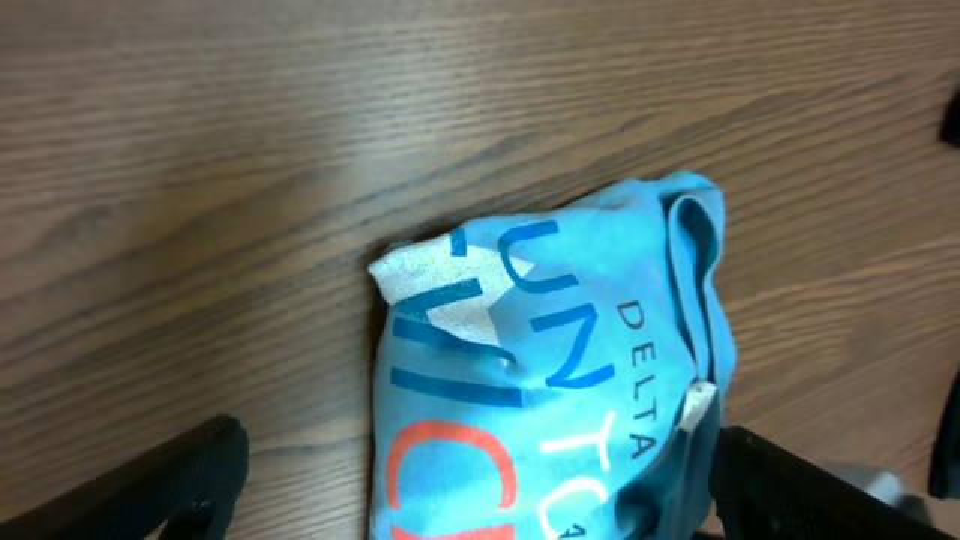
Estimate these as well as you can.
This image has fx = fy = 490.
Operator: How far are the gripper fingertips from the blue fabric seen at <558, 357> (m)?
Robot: 0.101 meters.
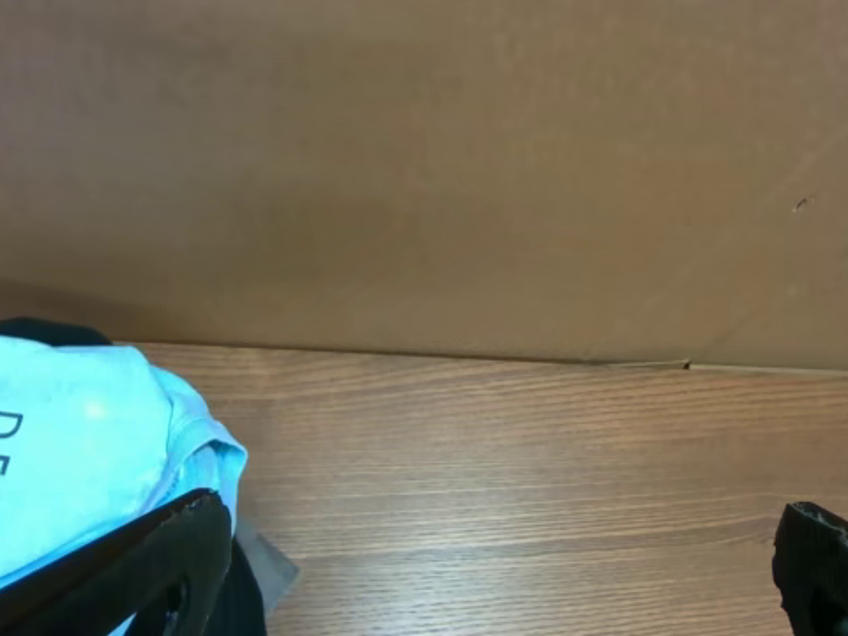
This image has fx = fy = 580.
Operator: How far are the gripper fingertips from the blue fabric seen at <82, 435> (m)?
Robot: 0.268 meters.
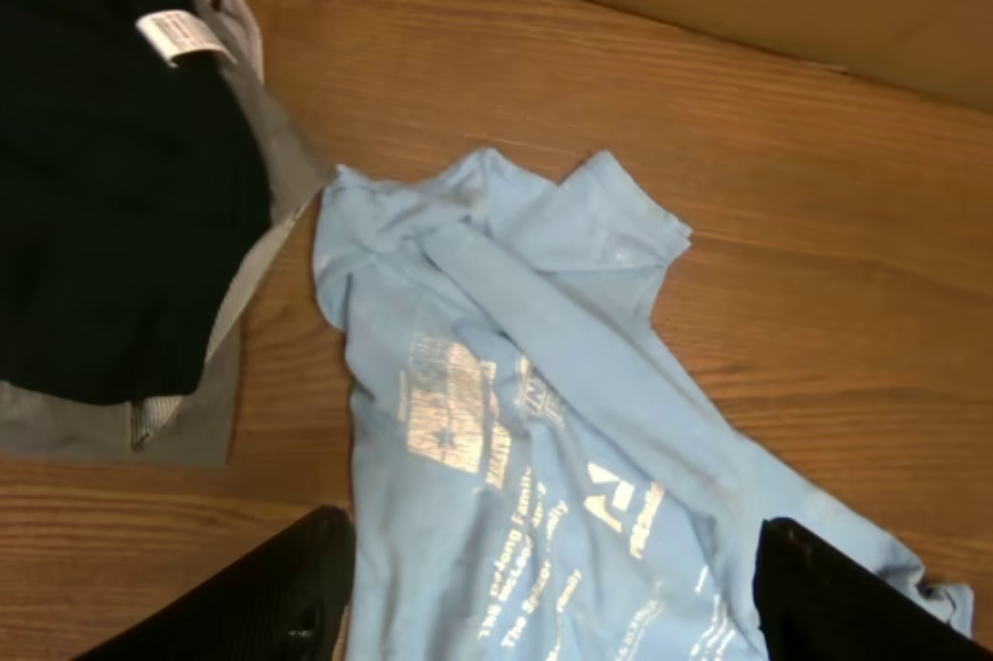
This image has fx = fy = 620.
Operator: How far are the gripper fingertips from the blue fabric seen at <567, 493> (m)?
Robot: 0.346 meters.
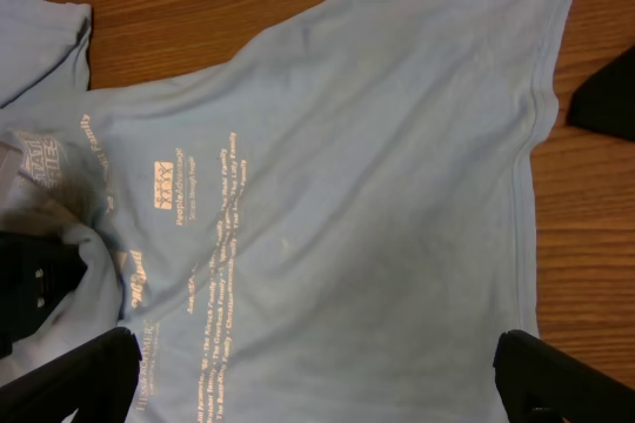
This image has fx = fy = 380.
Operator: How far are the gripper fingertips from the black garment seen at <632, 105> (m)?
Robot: 0.299 meters.
